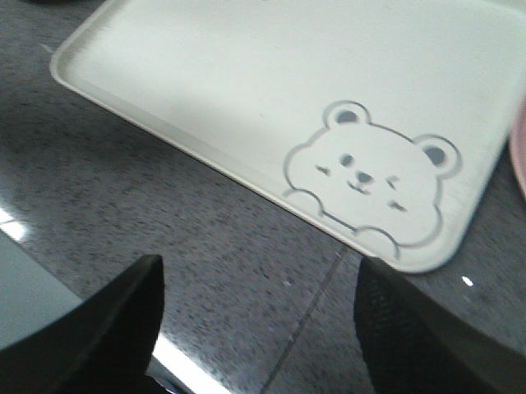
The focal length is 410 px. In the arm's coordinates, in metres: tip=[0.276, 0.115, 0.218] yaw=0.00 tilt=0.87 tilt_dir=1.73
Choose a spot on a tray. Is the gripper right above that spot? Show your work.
Tray: pixel (362, 114)
Going straight down, the gripper lands at: (302, 345)
Offset right in the picture ~ 0.056 m
Offset up in the picture ~ 0.174 m
Picture right, in the arm's axes = (cos(yaw), sin(yaw)) = (cos(0.00), sin(0.00)) = (1.000, 0.000)
Picture up, in the arm's axes = (-sin(yaw), cos(yaw)) = (0.000, 1.000)
Move = offset right * picture right + offset up * picture up = 0.056 * (1.000, 0.000) + 0.174 * (0.000, 1.000) = (0.056, 0.174) m
Target = tip + move = (0.276, 0.115) + (0.056, 0.174) = (0.332, 0.289) m
Length of the move = sqrt(0.056**2 + 0.174**2) = 0.183 m
Lined up (within 0.02 m)? 0.183 >= 0.02, so no
